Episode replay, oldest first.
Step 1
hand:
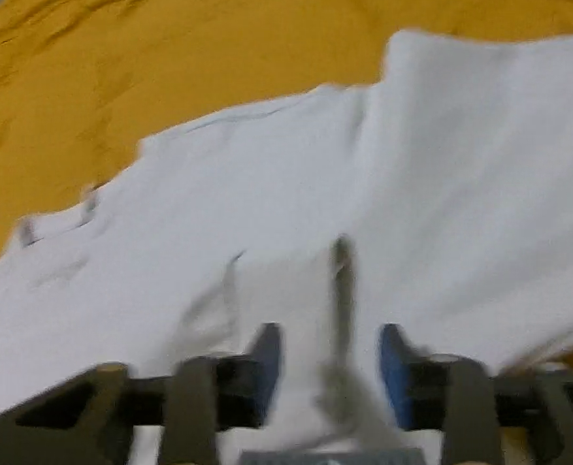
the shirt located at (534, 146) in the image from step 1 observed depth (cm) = 19.0
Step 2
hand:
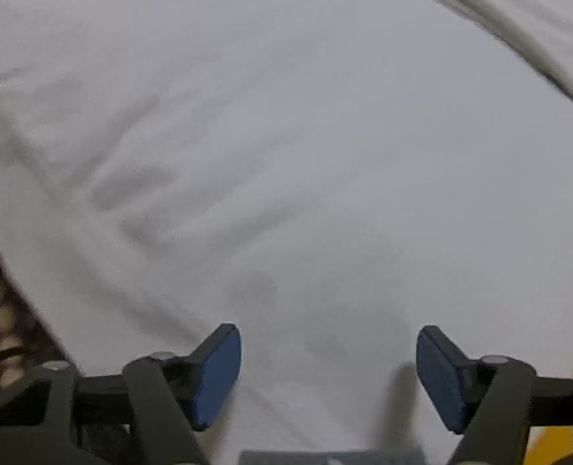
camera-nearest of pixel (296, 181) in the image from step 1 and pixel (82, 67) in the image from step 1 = pixel (296, 181) in the image from step 1
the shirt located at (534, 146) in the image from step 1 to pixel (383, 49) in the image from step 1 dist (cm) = 12.5
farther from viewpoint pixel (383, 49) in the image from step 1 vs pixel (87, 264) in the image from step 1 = pixel (87, 264) in the image from step 1
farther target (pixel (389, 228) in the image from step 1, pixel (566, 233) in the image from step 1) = pixel (389, 228) in the image from step 1
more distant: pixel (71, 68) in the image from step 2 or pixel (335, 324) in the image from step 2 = pixel (71, 68) in the image from step 2
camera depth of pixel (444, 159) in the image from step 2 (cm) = 22.7
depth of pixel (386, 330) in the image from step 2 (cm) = 15.8
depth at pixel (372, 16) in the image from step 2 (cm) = 28.5
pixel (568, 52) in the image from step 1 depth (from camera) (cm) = 20.8
